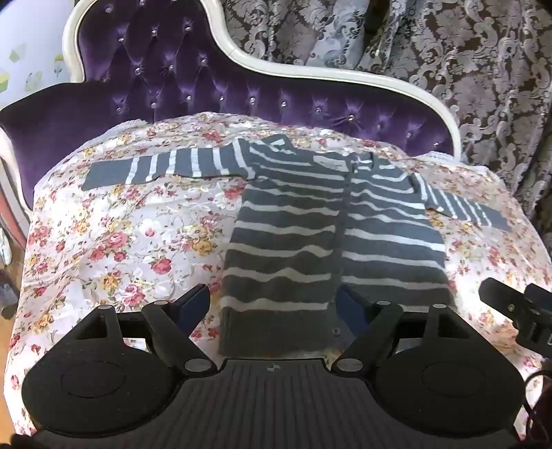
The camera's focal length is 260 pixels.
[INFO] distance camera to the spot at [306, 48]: 22.5 inches
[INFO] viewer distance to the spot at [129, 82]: 21.4 inches
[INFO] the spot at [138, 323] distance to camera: 3.3 inches
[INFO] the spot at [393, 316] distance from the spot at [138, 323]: 3.8 inches
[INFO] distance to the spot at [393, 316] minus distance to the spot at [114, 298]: -4.8 inches
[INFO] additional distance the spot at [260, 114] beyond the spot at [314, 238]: 14.0 inches
